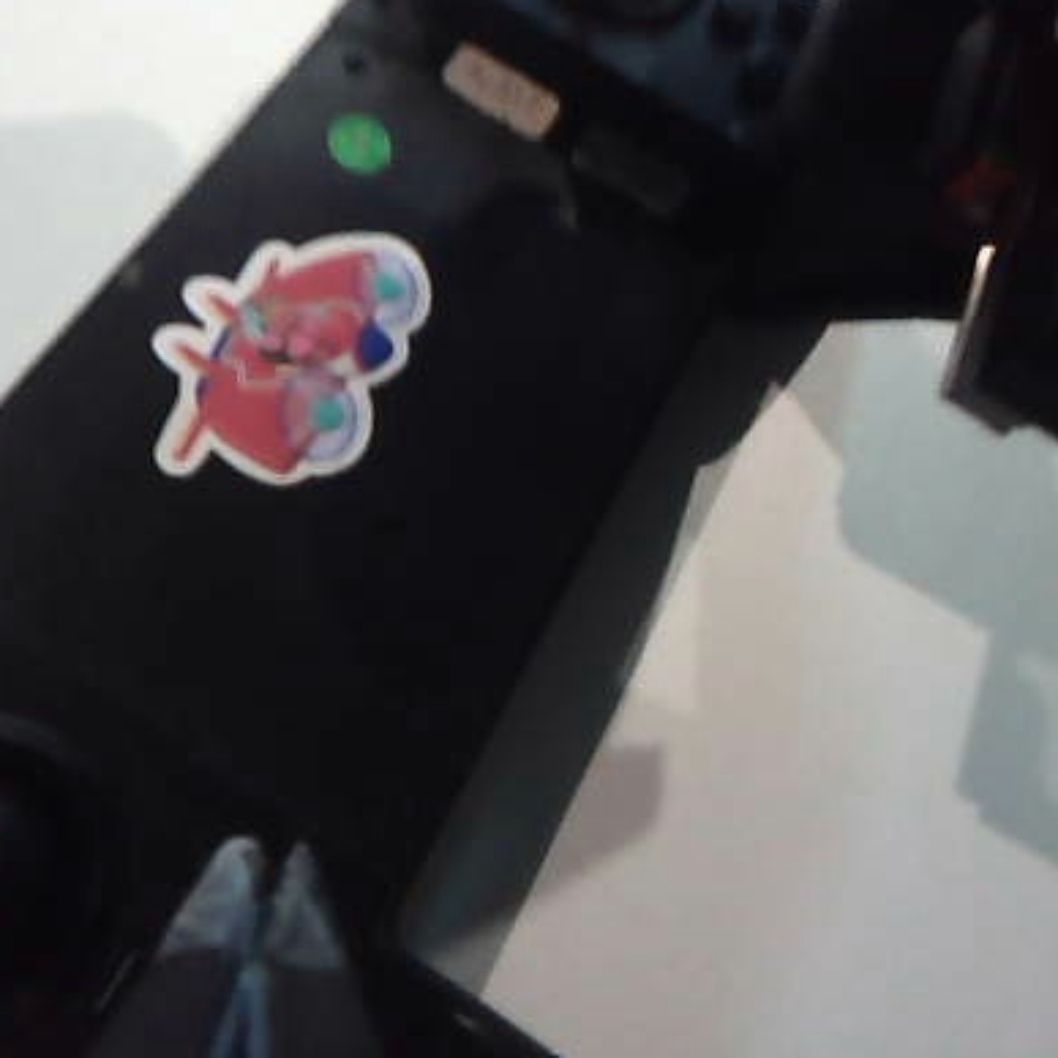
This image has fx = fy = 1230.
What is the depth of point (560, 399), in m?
0.185
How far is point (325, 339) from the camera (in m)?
0.182
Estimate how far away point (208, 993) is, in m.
0.081
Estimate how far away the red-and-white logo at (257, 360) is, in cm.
17.7
